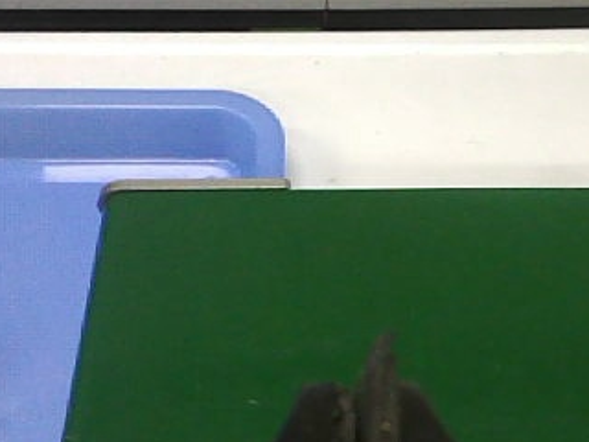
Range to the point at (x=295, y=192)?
About 0.379 m.

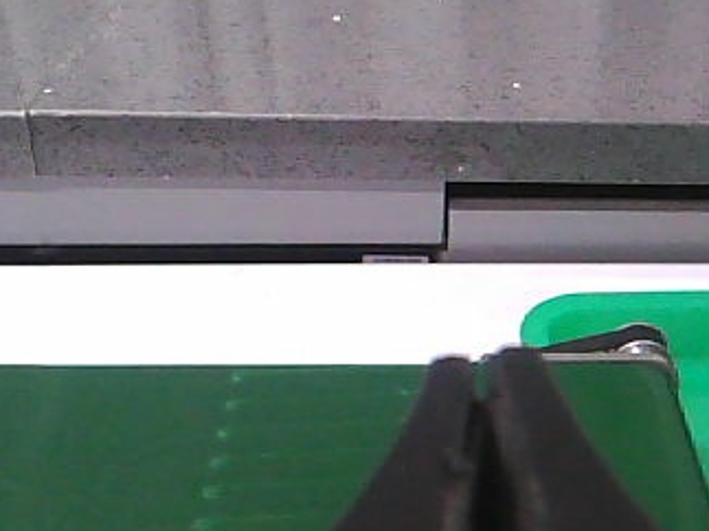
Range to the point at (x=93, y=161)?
About 0.599 m.

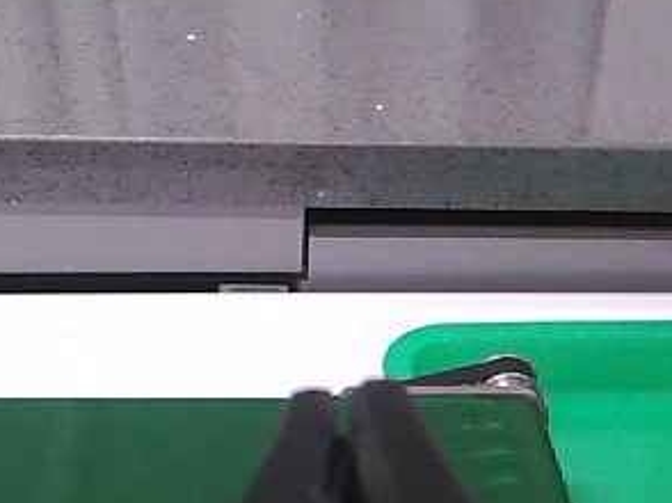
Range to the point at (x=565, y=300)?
About 0.634 m.

